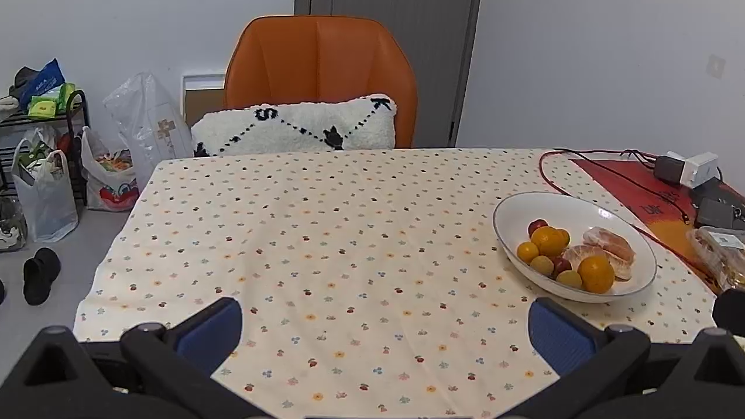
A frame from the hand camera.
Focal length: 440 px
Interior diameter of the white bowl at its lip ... 18.8 cm
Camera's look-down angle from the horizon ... 31°
